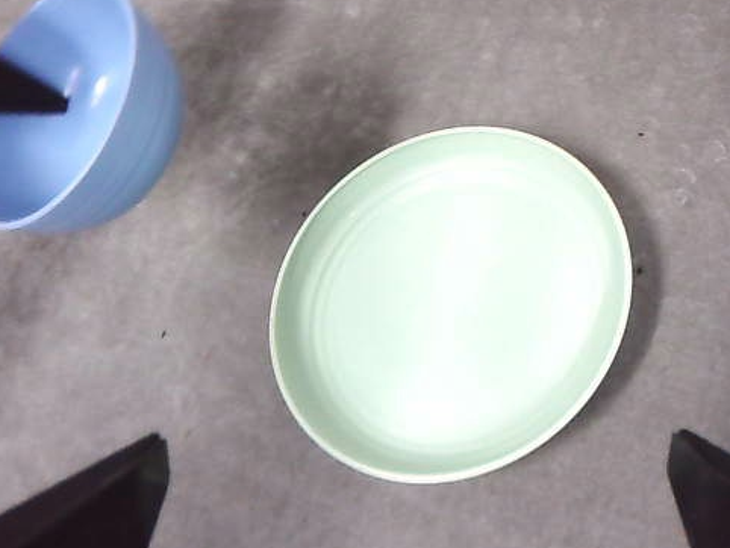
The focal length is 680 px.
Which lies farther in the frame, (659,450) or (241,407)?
(241,407)

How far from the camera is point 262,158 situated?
48.5 centimetres

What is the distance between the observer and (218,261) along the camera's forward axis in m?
0.46

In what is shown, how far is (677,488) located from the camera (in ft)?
0.37

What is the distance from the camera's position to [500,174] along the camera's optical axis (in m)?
0.38

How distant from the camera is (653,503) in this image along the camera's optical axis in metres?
0.29

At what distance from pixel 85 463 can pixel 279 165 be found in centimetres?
22.9

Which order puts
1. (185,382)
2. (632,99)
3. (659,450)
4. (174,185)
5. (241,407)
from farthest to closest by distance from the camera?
(174,185), (185,382), (241,407), (632,99), (659,450)

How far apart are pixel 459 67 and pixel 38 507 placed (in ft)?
1.30

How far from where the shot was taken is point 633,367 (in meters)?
0.32

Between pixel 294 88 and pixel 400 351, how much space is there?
230mm

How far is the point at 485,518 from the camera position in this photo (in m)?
0.32

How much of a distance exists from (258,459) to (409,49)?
0.931 ft

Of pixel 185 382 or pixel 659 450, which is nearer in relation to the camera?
pixel 659 450

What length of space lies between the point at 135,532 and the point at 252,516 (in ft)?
0.92

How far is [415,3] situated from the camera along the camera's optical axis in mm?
482

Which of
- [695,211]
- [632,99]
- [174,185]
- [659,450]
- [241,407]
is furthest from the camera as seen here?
[174,185]

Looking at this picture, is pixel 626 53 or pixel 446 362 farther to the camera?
pixel 626 53

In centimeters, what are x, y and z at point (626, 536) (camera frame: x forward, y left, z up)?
(29.0, -11.4, -11.5)

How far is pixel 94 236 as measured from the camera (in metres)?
0.53

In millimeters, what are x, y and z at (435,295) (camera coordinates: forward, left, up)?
(375, -39, -12)

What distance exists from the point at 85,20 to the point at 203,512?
0.28 m

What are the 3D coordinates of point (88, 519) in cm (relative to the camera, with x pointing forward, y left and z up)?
(10.0, 3.9, -3.5)
